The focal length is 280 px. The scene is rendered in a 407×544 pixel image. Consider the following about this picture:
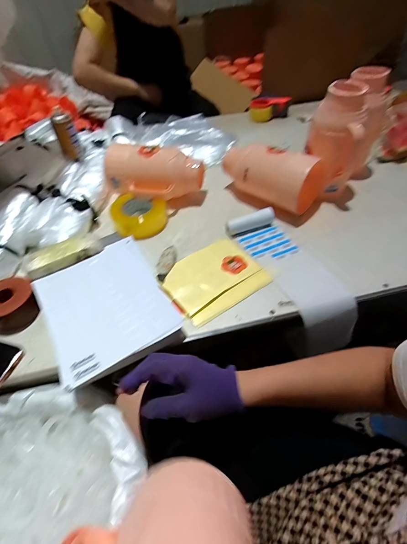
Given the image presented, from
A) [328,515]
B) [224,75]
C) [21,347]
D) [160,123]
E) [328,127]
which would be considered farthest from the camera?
[224,75]

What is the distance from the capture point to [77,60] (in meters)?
1.082

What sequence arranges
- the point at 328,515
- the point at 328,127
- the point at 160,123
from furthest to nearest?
the point at 160,123 > the point at 328,127 > the point at 328,515

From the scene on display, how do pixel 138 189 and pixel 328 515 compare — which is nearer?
pixel 328 515

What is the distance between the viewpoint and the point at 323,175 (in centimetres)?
71.9

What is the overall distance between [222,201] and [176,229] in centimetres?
15.5

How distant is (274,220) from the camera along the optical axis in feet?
2.323

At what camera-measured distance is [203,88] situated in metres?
1.589

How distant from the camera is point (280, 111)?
3.635ft

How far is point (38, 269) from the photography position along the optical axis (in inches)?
22.32

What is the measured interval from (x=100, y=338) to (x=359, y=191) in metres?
0.796

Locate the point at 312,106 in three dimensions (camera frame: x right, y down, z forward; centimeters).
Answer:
(42.7, -64.6, 109.4)

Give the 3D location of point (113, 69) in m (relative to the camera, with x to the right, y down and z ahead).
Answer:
(-0.413, -0.928, 1.286)

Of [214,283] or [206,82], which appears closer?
[214,283]

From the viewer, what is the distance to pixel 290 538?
32.8 centimetres

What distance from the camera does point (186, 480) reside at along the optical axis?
0.888 feet

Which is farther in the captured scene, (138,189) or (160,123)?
(160,123)

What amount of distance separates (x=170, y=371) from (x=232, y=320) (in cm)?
21.1

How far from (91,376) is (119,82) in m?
1.150

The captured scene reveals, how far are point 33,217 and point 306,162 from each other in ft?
2.162

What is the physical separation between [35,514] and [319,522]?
38.5cm

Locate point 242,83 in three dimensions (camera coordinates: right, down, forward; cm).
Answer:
(18.0, -85.7, 127.9)

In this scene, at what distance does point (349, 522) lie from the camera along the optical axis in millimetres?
308
